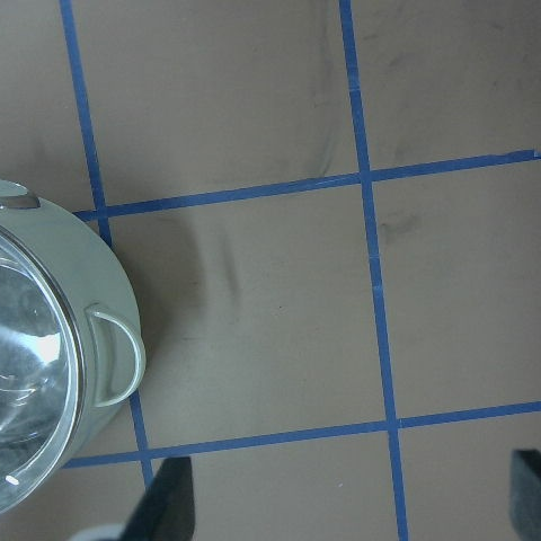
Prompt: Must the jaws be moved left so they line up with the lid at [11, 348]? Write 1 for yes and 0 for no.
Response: 1

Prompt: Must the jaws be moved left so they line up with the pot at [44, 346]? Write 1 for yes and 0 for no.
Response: 1

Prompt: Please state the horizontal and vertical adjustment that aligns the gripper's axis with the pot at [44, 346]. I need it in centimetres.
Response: left 24.0; down 3.4

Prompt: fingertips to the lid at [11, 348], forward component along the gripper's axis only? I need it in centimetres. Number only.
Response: 28.3

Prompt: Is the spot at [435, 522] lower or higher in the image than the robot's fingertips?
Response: lower

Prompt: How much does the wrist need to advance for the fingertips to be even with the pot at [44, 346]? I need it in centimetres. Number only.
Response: 28.6

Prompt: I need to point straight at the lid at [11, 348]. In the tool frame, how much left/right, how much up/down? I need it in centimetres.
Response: left 26.7; down 3.5

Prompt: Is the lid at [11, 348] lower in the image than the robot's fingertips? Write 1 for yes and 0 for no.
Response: 0

